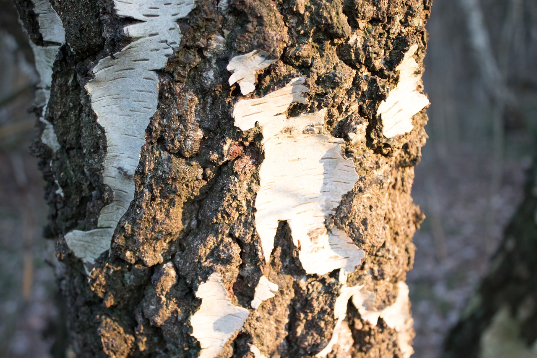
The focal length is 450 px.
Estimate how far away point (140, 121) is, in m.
0.338
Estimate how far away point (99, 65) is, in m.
0.330
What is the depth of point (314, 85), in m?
0.322
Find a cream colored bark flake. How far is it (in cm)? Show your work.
Pixel: (301, 180)
Opposite edges: (273, 92), (326, 272)
Apparent span = √((326 − 273)² + (272 − 92)²) = 188 px
Actual span ≈ 14.5 cm
Depth = focal length × actual span / apparent span = 450 × 14.5 / 188 = 34.7 cm
